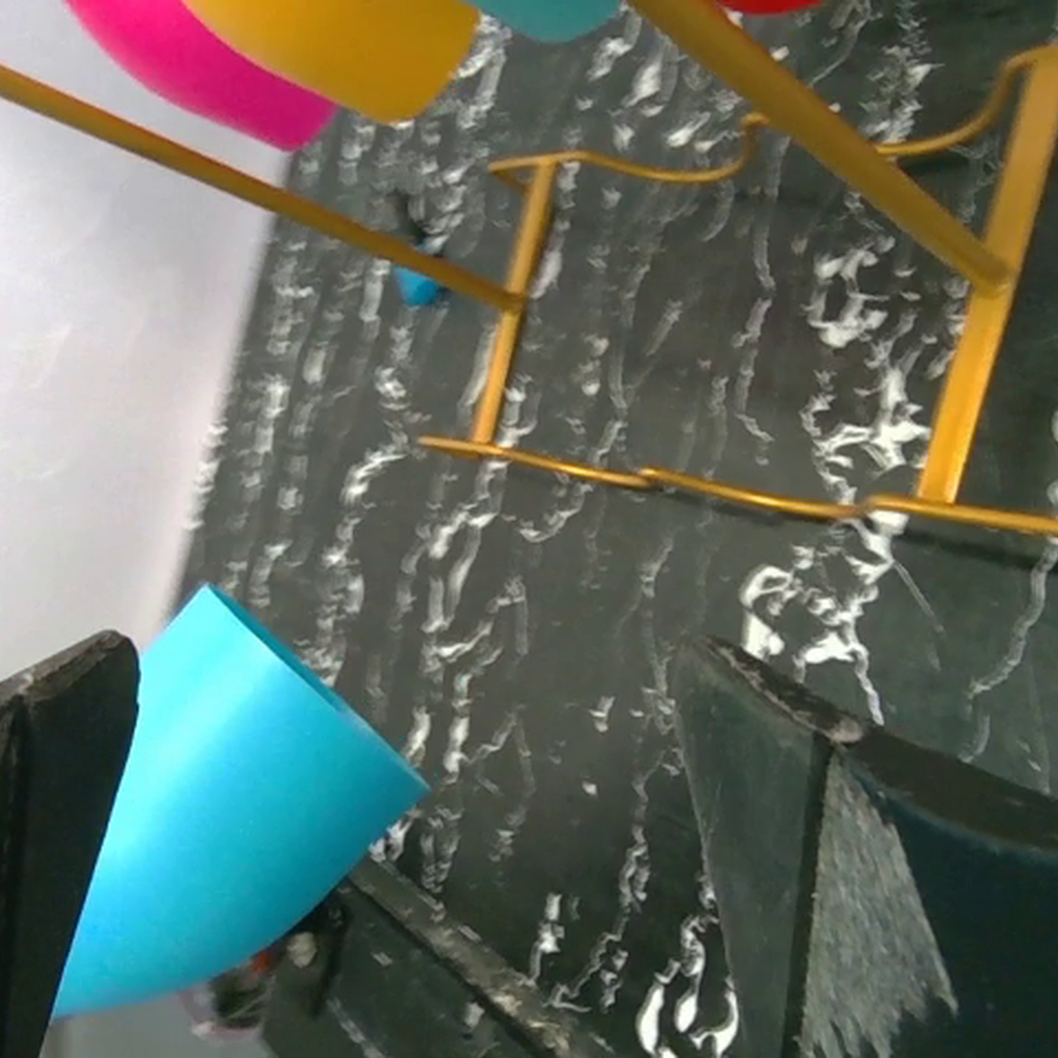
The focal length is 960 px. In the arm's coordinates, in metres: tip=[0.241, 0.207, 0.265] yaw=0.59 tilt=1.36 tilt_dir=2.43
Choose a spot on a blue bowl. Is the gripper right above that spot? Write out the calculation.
Blue bowl: pixel (221, 805)
Spot straight below the gripper: (1033, 764)
Error right in the image ~ -0.092 m
Error up in the image ~ -0.015 m
Image right, in the arm's axes = (cos(yaw), sin(yaw)) = (cos(0.59), sin(0.59)) = (0.831, 0.556)
Image up, in the arm's axes = (-sin(yaw), cos(yaw)) = (-0.556, 0.831)
Move = error right * image right + error up * image up = -0.092 * (0.831, 0.556) + (-0.015) * (-0.556, 0.831) = (-0.068, -0.064) m
Target = tip + move = (0.241, 0.207) + (-0.068, -0.064) = (0.173, 0.143) m
Length of the move = sqrt((-0.068)**2 + (-0.064)**2) = 0.093 m
Lined up (within 0.02 m)? 0.093 >= 0.02, so no
